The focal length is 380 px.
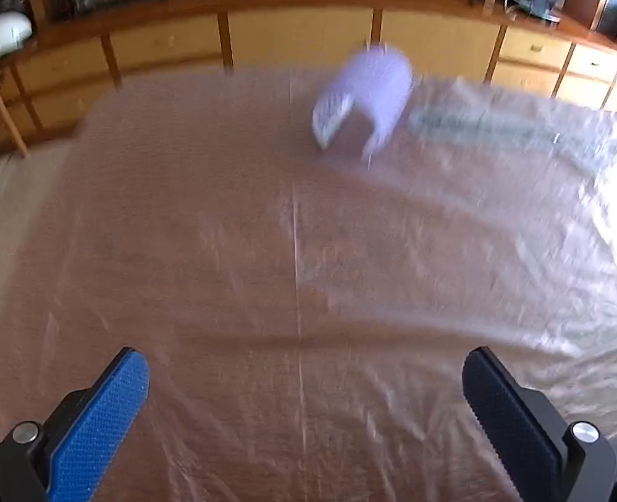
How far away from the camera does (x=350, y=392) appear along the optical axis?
11.6cm

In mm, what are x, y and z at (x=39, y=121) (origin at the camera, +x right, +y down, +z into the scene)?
(-1197, -576, 1302)

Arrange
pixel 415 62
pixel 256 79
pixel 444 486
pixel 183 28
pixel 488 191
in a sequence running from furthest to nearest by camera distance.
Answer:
pixel 415 62 > pixel 183 28 > pixel 256 79 > pixel 488 191 > pixel 444 486

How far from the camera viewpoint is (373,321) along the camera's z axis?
13.1 centimetres

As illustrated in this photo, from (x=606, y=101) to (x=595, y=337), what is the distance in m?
2.403

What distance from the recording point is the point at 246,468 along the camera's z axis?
0.330 ft

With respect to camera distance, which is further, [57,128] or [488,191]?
[57,128]

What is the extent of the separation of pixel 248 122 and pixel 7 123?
1648 millimetres

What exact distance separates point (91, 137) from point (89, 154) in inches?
0.70

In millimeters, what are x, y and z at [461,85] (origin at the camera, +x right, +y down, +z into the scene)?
(108, -116, 233)

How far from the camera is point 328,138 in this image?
189 millimetres

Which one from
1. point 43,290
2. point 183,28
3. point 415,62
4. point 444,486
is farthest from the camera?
point 415,62

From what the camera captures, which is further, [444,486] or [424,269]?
[424,269]

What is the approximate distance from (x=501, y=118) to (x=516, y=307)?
0.140 meters

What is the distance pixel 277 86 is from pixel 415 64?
1448 mm

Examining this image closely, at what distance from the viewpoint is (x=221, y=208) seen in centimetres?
16.0

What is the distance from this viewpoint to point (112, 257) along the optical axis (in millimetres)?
144

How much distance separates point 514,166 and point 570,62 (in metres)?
1.953

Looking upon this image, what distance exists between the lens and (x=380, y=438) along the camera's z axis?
0.107 m

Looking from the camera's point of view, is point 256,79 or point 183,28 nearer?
point 256,79

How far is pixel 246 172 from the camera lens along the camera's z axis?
17.3cm

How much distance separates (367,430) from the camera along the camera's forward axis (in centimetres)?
10.8

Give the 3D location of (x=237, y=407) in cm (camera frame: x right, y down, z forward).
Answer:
(-2.3, 5.0, 11.2)
